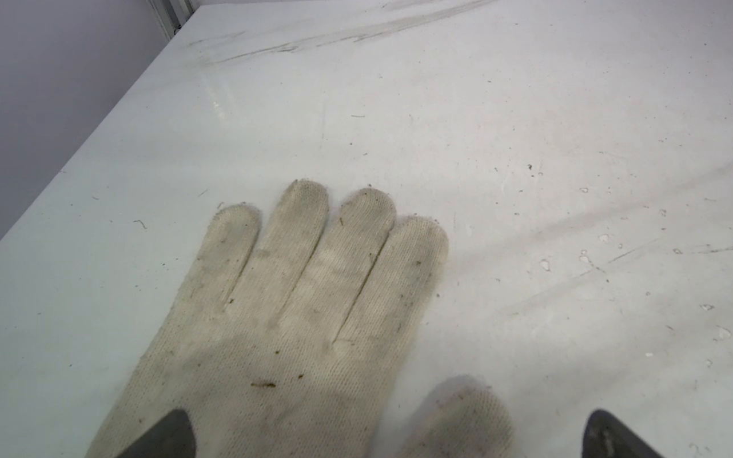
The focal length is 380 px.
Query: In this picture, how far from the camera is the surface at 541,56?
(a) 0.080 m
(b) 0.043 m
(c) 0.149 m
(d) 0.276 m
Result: d
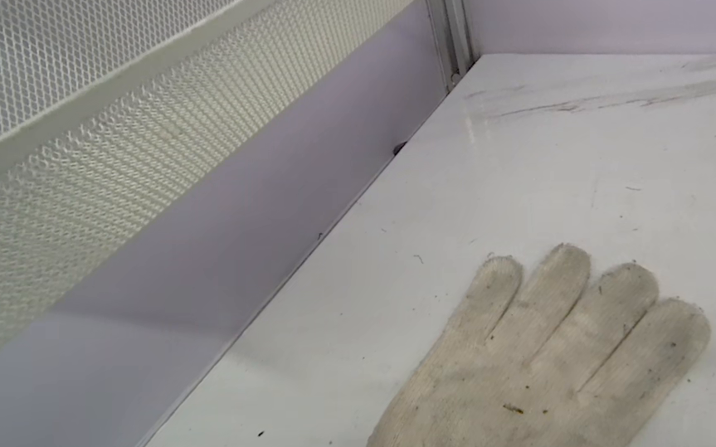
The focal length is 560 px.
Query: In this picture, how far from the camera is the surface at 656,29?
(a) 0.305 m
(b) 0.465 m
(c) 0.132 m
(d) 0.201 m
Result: b
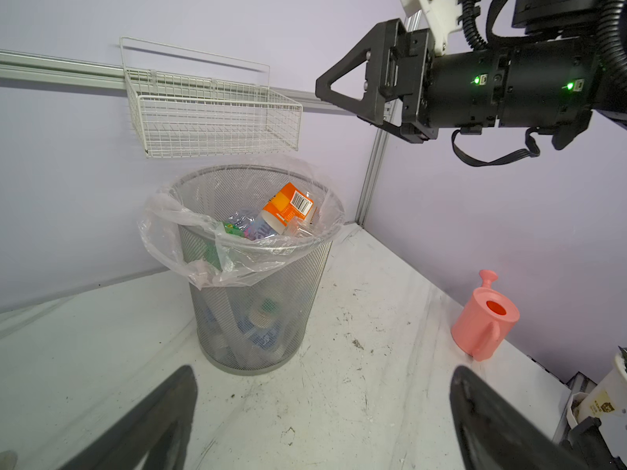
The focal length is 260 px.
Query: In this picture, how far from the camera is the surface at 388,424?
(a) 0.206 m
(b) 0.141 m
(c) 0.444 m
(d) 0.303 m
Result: c
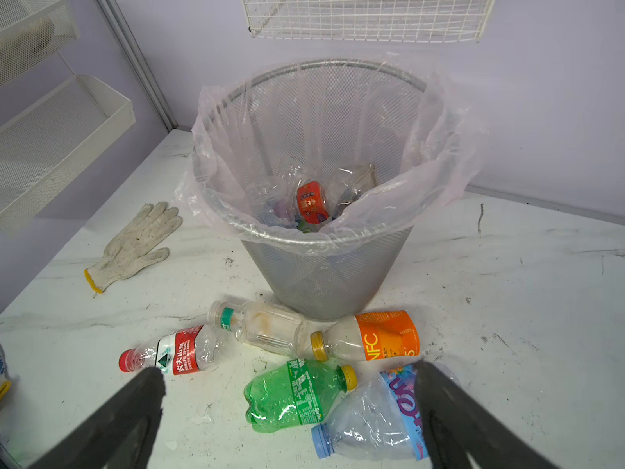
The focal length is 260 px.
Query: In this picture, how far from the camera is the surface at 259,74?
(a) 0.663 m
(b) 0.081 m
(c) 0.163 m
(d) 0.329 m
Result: d
